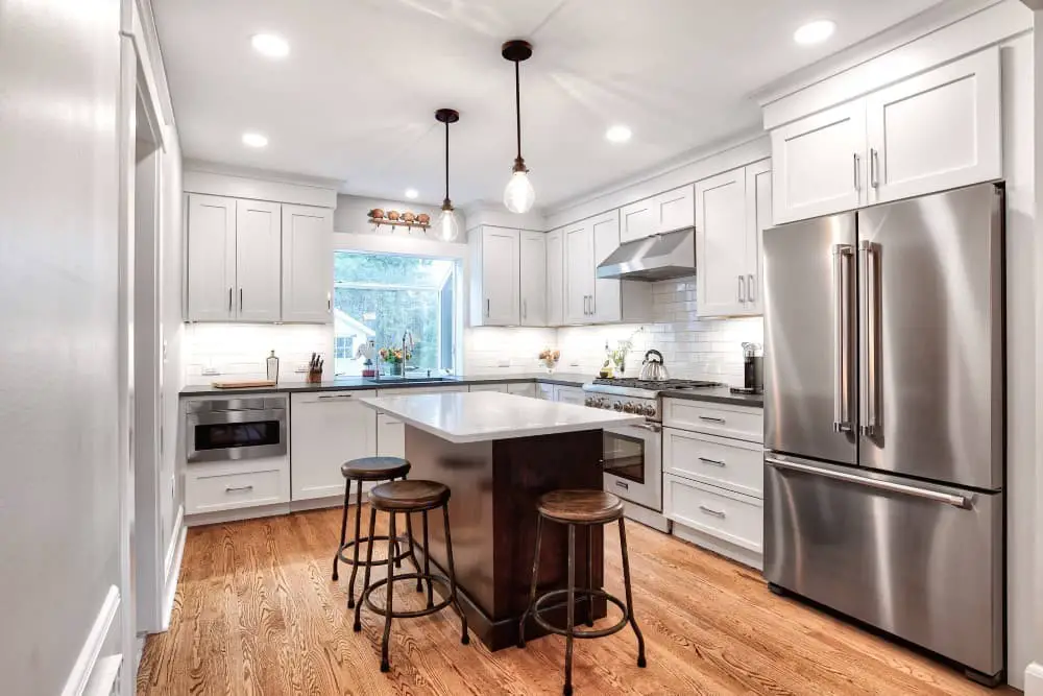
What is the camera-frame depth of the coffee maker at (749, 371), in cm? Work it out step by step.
Opposite edges: (756, 343), (745, 394)
Physical span across the view ≈ 33.4 cm
Apparent span = √((756 − 745)² + (394 − 343)²) = 52 px
Focal length ≈ 580 px
Distance = focal length × physical span / apparent span = 580 × 33.4 / 52 = 372.5 cm
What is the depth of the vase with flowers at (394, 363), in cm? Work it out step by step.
Opposite edges: (379, 356), (411, 356)
Physical span across the view ≈ 29.5 cm
Apparent span = 411 − 379 = 32 px
Distance = focal length × physical span / apparent span = 580 × 29.5 / 32 = 534.7 cm
